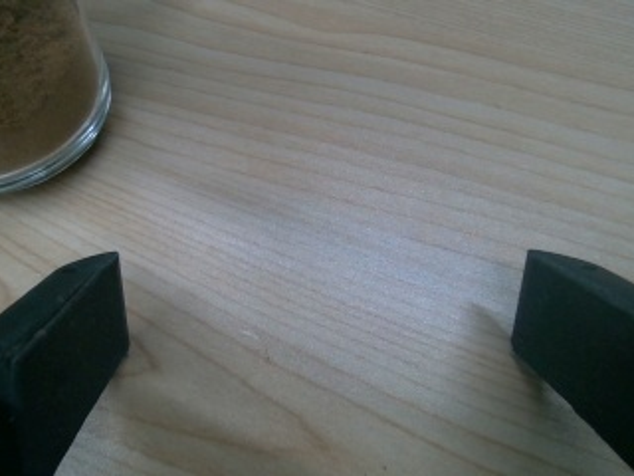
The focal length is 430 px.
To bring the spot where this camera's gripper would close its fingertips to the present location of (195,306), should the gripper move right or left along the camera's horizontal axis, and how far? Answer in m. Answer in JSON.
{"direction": "left", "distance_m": 0.027}

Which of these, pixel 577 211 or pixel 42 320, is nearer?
pixel 42 320

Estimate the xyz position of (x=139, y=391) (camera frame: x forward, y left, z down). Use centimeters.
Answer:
(9.1, 3.9, 3.4)

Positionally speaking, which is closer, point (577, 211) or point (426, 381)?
point (426, 381)

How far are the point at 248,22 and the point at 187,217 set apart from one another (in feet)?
0.263

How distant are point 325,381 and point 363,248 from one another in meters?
0.034

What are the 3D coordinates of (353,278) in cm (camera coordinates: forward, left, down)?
(10.7, -0.9, 1.0)

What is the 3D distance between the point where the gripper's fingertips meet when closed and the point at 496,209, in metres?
0.053

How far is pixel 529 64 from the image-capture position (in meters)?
0.147

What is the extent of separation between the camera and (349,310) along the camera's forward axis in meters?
0.104

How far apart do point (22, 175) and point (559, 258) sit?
121 mm

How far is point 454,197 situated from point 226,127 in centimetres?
6.8

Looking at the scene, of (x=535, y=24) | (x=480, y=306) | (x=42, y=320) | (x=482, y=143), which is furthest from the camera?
(x=535, y=24)

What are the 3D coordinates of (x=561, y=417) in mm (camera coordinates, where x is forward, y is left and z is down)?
(97, -52, 39)

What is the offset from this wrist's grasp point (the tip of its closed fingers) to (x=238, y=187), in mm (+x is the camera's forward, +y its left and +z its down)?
(4, 20, -22)

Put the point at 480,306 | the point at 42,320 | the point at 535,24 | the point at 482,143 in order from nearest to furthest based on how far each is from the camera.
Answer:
1. the point at 42,320
2. the point at 480,306
3. the point at 482,143
4. the point at 535,24

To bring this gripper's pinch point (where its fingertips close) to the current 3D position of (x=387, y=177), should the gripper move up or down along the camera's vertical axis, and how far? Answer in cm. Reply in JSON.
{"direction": "up", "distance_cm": 2.5}

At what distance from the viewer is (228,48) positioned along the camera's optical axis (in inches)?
5.60

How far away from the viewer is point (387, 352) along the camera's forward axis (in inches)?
3.93

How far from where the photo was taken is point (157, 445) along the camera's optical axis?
0.086 metres

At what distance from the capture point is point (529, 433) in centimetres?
9.5

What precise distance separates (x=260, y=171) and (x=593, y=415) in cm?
8.9

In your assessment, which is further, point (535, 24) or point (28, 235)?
point (535, 24)

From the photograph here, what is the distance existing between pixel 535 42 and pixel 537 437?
126 millimetres

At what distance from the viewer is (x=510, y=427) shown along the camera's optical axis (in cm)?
9.5

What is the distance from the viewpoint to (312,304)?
4.07 inches

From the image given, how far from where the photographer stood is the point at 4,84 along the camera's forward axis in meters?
0.083
